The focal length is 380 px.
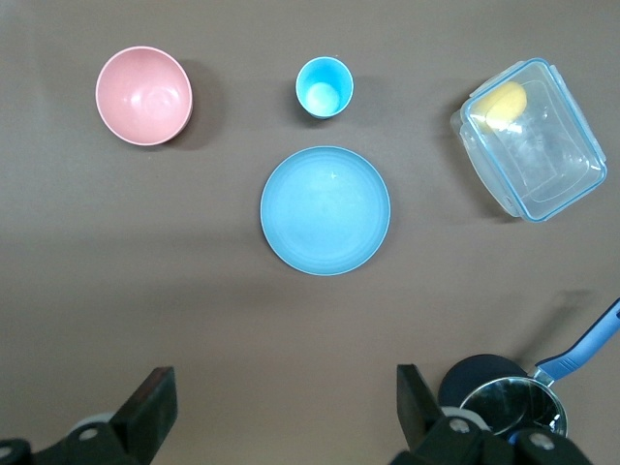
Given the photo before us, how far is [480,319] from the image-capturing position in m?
0.624

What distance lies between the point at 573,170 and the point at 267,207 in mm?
455

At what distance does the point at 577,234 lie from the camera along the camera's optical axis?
1.983 ft

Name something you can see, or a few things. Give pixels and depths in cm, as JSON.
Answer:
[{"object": "light blue plate", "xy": [325, 210], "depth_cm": 60.0}]

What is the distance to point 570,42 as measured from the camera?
566 millimetres

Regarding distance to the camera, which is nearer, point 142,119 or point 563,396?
point 142,119

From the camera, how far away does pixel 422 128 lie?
58.5cm

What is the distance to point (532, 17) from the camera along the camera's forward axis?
0.562 metres

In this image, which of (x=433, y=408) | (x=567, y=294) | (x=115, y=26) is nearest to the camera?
(x=433, y=408)

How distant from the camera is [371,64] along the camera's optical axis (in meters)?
0.571

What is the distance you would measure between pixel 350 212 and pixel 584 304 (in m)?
0.423

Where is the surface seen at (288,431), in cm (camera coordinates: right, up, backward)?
(-4.2, -34.4, -64.8)

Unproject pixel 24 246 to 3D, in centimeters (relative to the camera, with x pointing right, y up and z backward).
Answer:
(-47.0, -2.0, -60.6)

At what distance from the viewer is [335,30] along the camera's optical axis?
0.565m

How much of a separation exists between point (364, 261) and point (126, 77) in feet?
1.482

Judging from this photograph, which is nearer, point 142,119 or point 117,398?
point 142,119

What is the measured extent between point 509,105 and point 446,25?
157 millimetres

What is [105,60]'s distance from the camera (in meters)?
0.571
